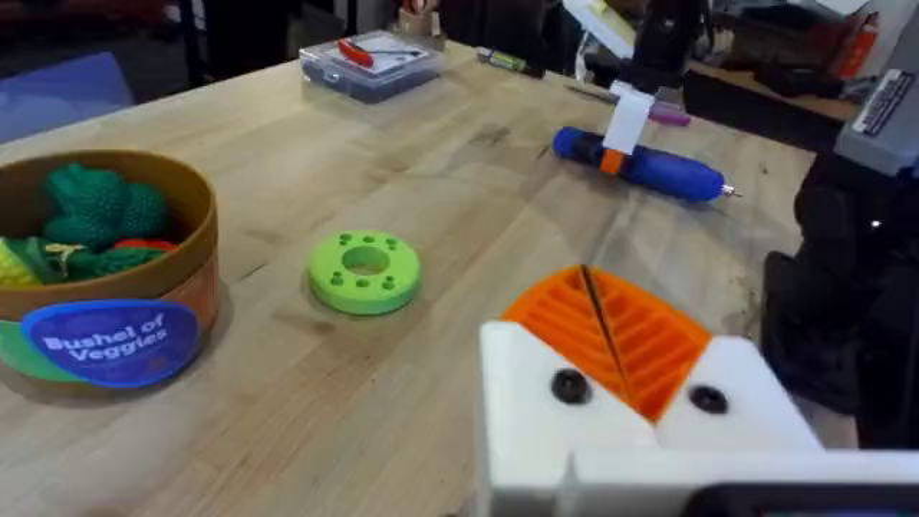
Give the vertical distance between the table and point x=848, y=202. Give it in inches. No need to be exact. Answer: 5 inches
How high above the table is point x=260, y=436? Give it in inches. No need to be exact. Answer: 0 inches
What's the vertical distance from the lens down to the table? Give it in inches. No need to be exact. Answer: 11 inches
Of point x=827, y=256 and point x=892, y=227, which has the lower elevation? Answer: point x=827, y=256
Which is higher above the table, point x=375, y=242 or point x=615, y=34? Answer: point x=615, y=34
